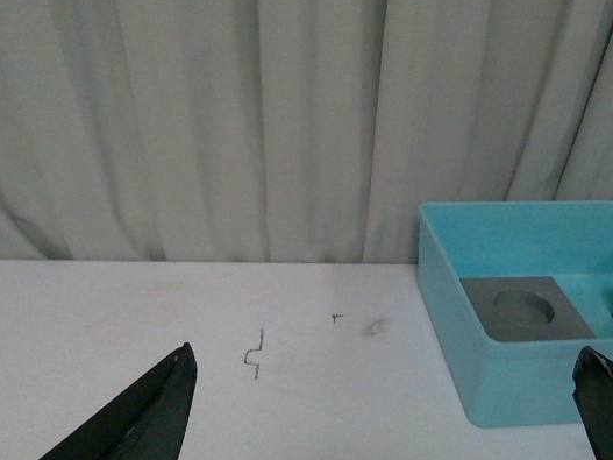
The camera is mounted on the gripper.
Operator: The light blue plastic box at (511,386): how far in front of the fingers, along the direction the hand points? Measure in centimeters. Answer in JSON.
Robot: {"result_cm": 18.2}
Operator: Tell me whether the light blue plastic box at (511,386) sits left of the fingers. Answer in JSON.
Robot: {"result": false}
